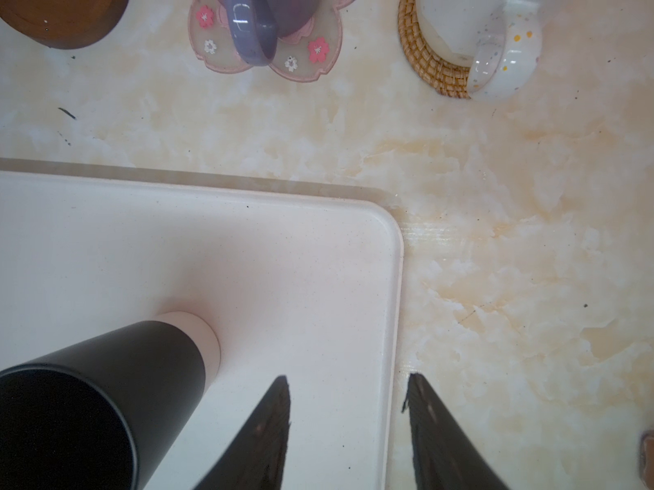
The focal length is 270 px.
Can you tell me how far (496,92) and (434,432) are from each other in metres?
0.15

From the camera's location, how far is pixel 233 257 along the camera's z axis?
22.9 centimetres

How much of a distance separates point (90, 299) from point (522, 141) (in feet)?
1.21

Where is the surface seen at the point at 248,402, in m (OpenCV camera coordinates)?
(-0.064, 0.122, 0.238)

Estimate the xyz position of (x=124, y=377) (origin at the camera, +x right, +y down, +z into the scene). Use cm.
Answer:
(-10.0, 6.1, 14.6)

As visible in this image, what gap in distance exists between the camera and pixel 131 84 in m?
0.23

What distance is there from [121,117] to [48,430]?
204 millimetres

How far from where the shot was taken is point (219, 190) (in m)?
0.22

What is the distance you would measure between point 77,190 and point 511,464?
41.6 centimetres

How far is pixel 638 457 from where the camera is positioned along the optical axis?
21.6 cm

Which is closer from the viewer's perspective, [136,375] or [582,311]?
[136,375]

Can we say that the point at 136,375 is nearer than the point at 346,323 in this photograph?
Yes

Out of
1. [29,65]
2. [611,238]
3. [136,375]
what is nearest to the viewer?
[136,375]

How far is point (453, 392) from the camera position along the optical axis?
8.85 inches

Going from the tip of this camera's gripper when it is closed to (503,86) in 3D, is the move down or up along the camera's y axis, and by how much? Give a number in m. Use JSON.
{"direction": "up", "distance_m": 0.122}

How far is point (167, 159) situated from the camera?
0.23m

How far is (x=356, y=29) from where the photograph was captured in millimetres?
209

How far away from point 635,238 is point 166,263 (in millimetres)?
380

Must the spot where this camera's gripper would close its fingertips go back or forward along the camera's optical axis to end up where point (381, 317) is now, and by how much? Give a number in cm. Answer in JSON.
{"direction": "forward", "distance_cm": 12.7}

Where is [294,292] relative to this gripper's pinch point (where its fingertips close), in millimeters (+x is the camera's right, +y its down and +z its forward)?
(-33, -12, 131)

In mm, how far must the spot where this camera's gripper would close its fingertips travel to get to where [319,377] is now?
145

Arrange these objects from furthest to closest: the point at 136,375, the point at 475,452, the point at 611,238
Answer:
the point at 611,238
the point at 136,375
the point at 475,452

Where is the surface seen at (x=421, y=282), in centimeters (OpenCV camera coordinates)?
(7.8, 2.8, 22.0)

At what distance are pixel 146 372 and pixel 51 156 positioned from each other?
19.8cm

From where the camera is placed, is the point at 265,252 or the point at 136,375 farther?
the point at 265,252

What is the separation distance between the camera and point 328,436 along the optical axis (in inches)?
9.21

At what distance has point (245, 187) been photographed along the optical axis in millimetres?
226
